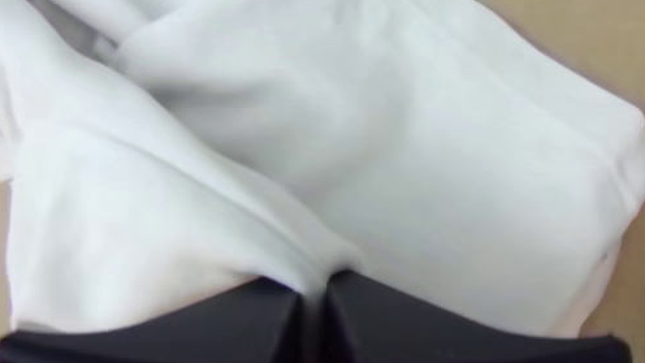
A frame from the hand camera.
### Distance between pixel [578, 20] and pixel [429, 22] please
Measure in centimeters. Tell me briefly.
That's roughly 7.4 centimeters.

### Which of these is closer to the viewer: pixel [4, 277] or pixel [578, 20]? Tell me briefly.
Pixel [578, 20] is closest.

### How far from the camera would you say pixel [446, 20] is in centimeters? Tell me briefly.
Around 16.7 centimeters.

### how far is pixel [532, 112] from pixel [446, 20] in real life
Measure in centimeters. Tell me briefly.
Best guess: 5.1 centimeters.

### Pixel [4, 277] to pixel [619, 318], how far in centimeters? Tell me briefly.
About 33.5 centimeters.

